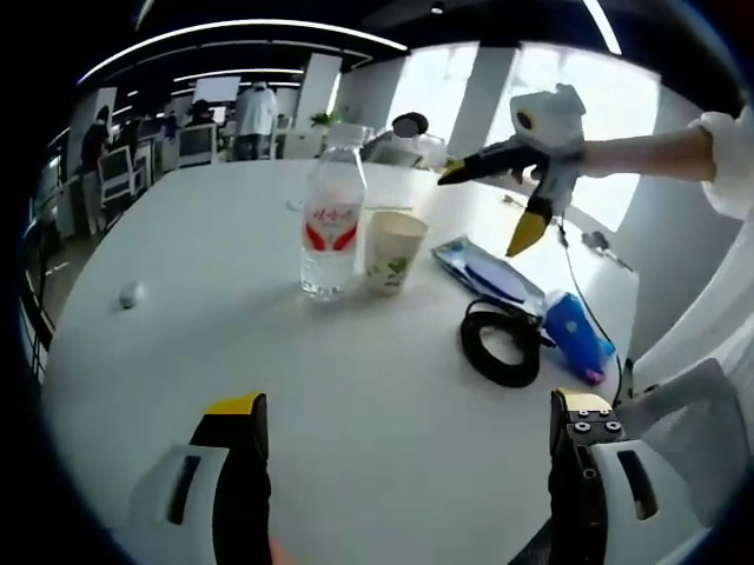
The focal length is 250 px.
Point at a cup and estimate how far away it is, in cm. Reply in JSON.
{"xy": [396, 234], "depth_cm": 24.5}
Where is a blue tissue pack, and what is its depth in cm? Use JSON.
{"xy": [587, 352], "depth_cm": 24.7}
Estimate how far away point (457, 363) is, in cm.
23.7
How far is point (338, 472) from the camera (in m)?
0.13
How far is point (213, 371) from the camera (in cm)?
15.6
